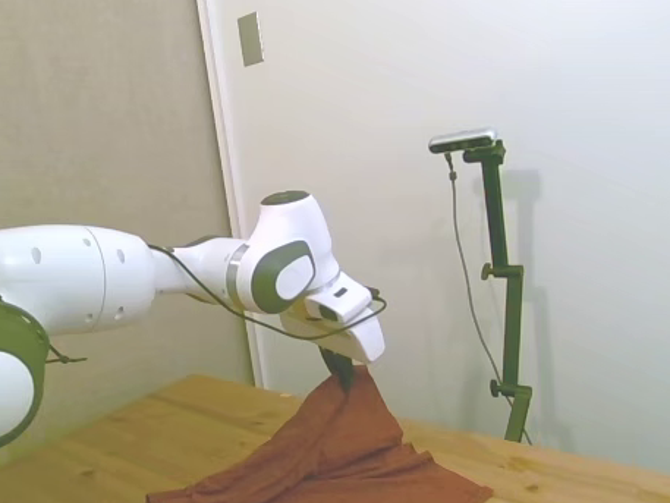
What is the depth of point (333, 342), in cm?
86.4
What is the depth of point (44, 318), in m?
0.512
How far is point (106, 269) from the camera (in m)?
0.544
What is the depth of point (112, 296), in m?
0.549
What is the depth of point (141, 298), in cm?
57.7
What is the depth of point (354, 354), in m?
0.837
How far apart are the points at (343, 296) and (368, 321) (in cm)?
4.9
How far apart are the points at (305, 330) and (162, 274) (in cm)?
27.3
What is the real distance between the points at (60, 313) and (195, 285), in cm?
27.8
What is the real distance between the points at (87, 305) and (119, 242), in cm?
7.1
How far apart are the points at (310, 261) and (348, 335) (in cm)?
13.7
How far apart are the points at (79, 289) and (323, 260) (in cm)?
36.5
